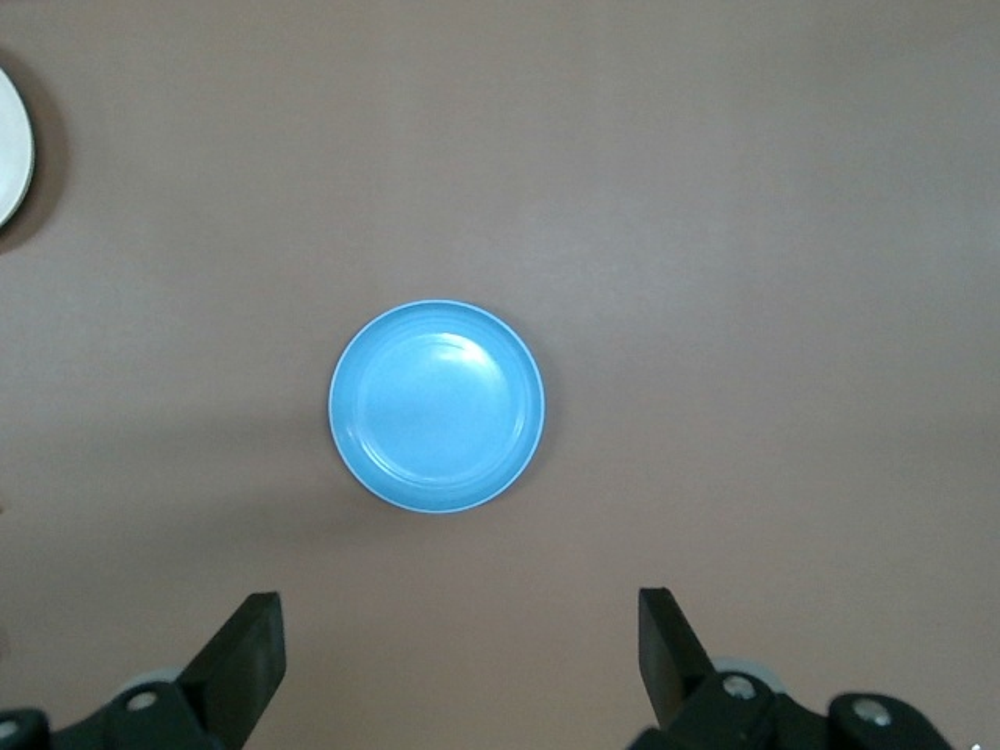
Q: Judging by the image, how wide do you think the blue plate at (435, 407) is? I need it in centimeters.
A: Around 19.8 centimeters
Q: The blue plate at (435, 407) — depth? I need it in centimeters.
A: Around 57.2 centimeters
